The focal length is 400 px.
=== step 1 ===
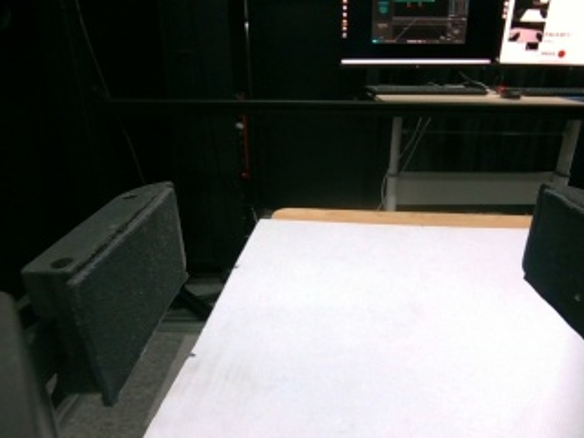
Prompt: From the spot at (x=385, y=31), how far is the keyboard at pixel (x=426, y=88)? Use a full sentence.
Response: The direct distance between the spot at (x=385, y=31) and the keyboard at pixel (x=426, y=88) works out to 0.27 metres.

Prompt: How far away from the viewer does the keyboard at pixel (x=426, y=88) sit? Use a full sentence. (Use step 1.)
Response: Seen from the camera, the keyboard at pixel (x=426, y=88) lies at a depth of 1.51 metres.

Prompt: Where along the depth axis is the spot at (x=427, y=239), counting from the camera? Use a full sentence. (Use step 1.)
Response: Looking through the camera, the spot at (x=427, y=239) is about 0.45 metres away.

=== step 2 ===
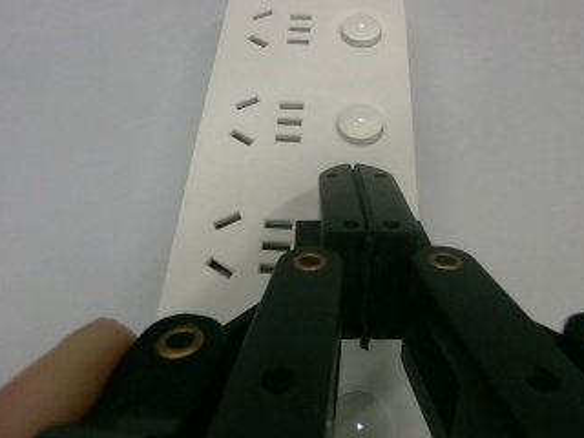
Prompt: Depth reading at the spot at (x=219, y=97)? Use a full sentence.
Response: The camera's distance to the spot at (x=219, y=97) comes out to 0.14 metres.

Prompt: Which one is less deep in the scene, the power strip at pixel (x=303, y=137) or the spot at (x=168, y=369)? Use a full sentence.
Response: Out of the power strip at pixel (x=303, y=137) and the spot at (x=168, y=369), closest to the camera is the spot at (x=168, y=369).

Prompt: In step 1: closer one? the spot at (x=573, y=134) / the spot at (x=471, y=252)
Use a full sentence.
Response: Between the spot at (x=471, y=252) and the spot at (x=573, y=134), the nearer to the camera turns out to be the spot at (x=471, y=252).

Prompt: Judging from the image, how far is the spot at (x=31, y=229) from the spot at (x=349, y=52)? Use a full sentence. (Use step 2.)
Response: Measured point to point, the spot at (x=31, y=229) and the spot at (x=349, y=52) are 0.13 metres apart.

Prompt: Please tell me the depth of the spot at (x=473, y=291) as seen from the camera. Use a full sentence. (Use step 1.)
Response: The camera is separated from the spot at (x=473, y=291) by 0.35 metres.

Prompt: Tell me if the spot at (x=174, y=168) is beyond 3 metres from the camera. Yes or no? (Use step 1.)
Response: no

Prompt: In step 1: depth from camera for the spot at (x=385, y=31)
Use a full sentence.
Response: The spot at (x=385, y=31) has a depth from the camera of 1.51 metres.

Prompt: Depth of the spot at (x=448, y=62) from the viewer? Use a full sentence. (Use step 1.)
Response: The image puts the spot at (x=448, y=62) at a depth of 1.53 metres.

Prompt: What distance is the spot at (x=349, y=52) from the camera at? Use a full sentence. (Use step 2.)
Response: The camera is separated from the spot at (x=349, y=52) by 0.14 metres.

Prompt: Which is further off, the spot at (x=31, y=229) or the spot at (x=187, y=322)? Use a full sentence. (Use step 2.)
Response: Of the spot at (x=31, y=229) and the spot at (x=187, y=322), the one with the larger depth is the spot at (x=31, y=229).

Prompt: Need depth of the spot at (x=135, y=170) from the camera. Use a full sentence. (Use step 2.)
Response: The image puts the spot at (x=135, y=170) at a depth of 0.16 metres.

